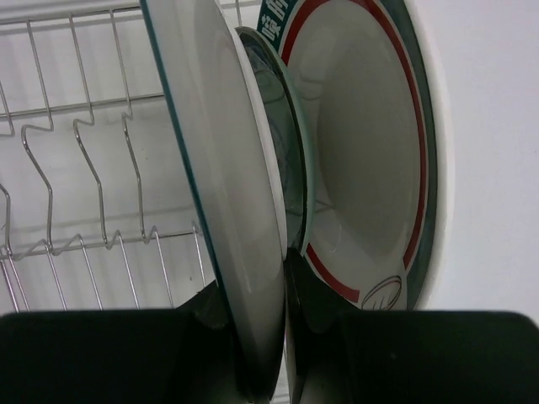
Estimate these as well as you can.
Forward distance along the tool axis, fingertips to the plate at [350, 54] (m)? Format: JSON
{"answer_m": 0.064}
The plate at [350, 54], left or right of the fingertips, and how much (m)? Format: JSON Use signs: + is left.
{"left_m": -0.036}
